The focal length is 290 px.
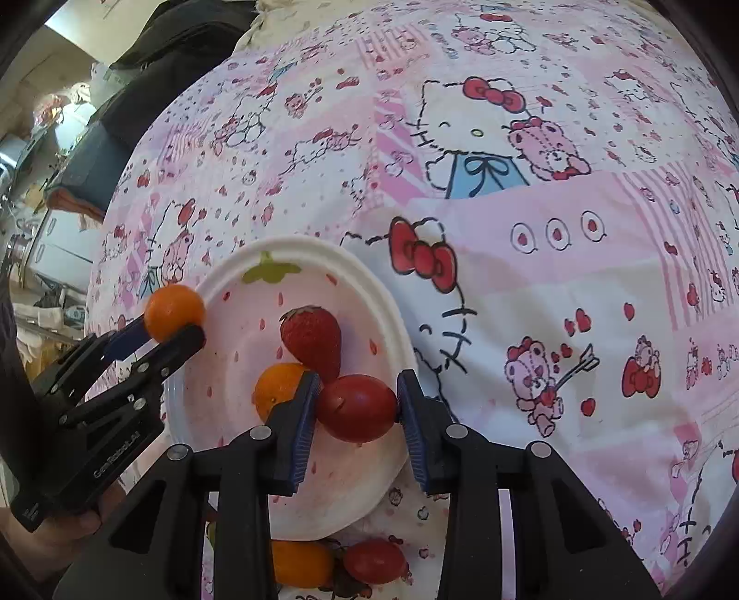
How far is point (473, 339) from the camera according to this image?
5.23 inches

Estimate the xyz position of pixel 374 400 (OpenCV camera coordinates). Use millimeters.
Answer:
(6, 34, 100)

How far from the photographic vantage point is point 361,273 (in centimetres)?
15.4

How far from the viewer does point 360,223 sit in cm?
16.6

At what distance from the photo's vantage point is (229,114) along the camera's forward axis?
0.313 m

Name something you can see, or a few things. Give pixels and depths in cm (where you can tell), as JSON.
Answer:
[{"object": "smooth red fruit", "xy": [358, 408], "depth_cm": 9.8}, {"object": "orange fruit", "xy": [300, 571]}, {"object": "strawberry", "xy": [311, 339], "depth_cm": 15.3}, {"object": "small mandarin", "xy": [277, 388], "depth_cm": 14.4}]

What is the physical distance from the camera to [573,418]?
0.336 ft

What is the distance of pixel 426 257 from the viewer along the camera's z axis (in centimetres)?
14.6

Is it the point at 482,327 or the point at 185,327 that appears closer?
the point at 482,327

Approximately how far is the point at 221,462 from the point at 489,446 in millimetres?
74

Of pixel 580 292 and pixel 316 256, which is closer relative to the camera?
pixel 580 292

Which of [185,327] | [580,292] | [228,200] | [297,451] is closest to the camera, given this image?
[297,451]

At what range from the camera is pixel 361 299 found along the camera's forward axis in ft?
0.519

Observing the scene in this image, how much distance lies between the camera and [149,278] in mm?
246

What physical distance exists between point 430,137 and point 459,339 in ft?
0.457

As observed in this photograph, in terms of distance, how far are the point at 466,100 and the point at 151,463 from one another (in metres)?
0.422

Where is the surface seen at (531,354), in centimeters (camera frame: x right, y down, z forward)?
(8.4, 2.3, 11.8)

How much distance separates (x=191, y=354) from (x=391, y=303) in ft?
0.407
